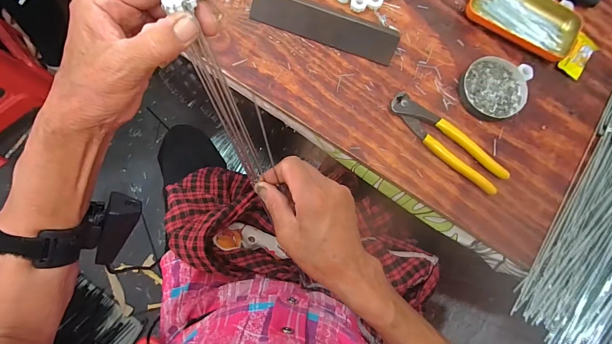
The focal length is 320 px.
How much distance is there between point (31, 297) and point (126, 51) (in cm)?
21.7

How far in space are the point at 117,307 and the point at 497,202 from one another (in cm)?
111.8

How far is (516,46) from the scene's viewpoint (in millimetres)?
448

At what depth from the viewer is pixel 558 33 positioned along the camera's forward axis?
44.7 cm

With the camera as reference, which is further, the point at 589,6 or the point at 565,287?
the point at 589,6

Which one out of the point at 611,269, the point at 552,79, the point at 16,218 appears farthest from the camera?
the point at 552,79

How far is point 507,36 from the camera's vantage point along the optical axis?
0.45m

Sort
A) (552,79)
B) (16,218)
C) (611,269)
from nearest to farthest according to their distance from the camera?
(16,218)
(611,269)
(552,79)

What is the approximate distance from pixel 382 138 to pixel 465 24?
0.21 metres

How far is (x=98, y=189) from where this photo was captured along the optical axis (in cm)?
104.9

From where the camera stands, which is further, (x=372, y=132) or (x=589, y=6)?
(x=589, y=6)

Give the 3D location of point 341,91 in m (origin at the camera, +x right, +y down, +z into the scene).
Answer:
(0.046, -0.104, 0.418)

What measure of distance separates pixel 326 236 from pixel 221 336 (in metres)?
0.15

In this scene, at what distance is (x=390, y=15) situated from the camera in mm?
441

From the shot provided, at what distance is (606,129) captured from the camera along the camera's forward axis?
0.43m

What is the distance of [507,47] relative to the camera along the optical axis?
0.45m

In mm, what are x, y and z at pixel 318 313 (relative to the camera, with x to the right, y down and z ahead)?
(16, 180, 410)

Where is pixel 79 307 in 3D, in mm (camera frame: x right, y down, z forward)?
(-715, 426, 987)

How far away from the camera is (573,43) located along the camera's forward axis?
43.6 cm

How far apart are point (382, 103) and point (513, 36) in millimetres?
210

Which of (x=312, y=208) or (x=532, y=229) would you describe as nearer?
(x=312, y=208)

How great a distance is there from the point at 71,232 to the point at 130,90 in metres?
0.14

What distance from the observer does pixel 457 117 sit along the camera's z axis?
0.42 meters
